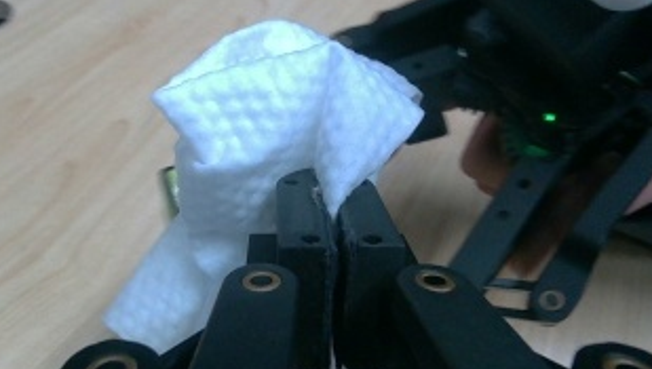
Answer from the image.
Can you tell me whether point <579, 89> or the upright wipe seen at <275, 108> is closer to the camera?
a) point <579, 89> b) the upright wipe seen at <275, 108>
b
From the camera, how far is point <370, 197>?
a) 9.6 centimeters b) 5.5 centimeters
a
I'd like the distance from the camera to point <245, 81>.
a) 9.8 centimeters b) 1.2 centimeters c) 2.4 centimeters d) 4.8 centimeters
a
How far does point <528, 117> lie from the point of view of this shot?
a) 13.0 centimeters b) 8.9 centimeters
a
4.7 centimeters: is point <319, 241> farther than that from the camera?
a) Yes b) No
a
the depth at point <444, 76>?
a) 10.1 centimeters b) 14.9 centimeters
b
